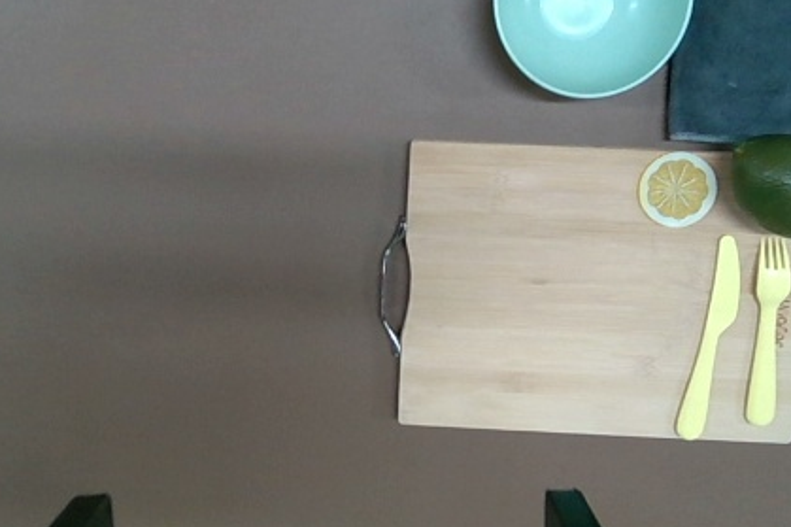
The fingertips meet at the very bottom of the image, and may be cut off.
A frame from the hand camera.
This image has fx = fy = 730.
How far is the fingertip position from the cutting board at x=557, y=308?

about 44.7 centimetres

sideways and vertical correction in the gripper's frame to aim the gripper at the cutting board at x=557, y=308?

15.7 centimetres to the right and 4.6 centimetres down

